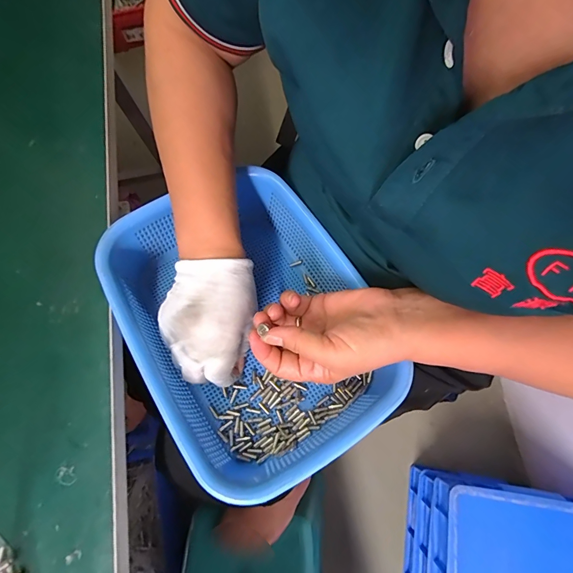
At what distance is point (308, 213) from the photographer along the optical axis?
0.361m

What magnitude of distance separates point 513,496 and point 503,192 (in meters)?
0.679

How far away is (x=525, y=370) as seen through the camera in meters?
0.285

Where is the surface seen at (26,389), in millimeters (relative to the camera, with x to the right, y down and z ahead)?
(-232, 92, 320)

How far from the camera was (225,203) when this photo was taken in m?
0.328

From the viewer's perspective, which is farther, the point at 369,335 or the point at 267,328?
the point at 267,328

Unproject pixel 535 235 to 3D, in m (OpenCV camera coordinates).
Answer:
(0.122, -0.025, 0.175)

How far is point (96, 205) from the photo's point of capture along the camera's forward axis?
362 mm

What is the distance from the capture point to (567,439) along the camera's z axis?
2.507 feet

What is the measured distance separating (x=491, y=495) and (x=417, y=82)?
0.713 m

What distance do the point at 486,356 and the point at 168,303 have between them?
0.895ft

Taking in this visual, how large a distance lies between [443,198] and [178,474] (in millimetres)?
355

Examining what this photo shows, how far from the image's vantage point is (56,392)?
317 millimetres

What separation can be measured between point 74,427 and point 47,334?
0.090 m

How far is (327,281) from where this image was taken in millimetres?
402

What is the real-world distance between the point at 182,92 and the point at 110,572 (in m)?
0.386

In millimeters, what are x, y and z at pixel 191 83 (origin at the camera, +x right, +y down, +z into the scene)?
(-80, -172, 303)

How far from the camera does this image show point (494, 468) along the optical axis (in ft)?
2.904

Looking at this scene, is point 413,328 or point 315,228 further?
point 315,228

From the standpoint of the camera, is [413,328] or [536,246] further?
[413,328]

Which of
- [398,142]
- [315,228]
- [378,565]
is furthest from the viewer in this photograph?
[378,565]

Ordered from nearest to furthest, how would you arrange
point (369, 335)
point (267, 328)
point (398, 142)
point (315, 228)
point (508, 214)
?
point (508, 214) < point (398, 142) < point (369, 335) < point (267, 328) < point (315, 228)

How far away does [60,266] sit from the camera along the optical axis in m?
0.349
